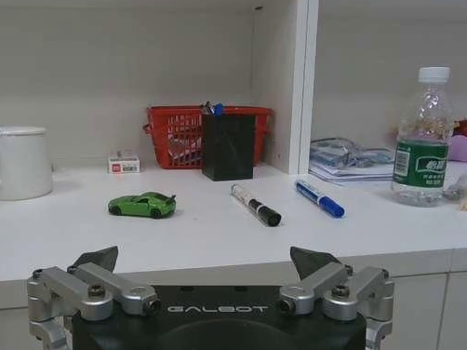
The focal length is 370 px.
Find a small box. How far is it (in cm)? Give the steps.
Location: (126, 162)
Opposite edges: (108, 162), (139, 162)
Apparent size = 139 - 108 = 31 px
Actual size ≈ 5.6 cm
Depth = focal length × actual size / apparent size = 370 × 5.6 / 31 = 66.8 cm
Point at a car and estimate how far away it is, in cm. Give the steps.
Location: (155, 205)
Opposite edges: (108, 205), (175, 205)
Apparent size = 175 - 108 = 67 px
Actual size ≈ 8.1 cm
Depth = focal length × actual size / apparent size = 370 × 8.1 / 67 = 44.7 cm
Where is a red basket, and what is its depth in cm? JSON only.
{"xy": [174, 127], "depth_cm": 67.9}
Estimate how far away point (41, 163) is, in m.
0.523
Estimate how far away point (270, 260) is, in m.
0.323
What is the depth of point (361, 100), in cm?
91.3
